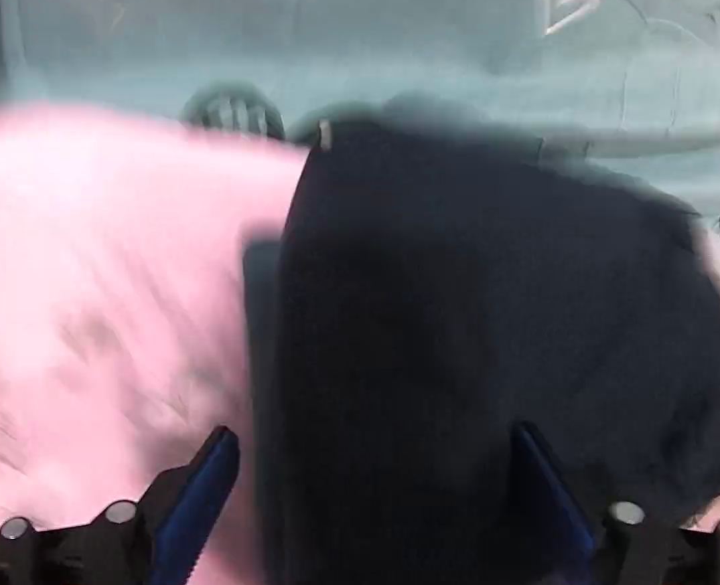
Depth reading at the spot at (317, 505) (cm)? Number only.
9.9
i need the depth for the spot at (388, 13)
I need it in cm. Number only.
21.2
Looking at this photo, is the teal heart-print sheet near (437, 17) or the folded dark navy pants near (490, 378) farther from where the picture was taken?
teal heart-print sheet
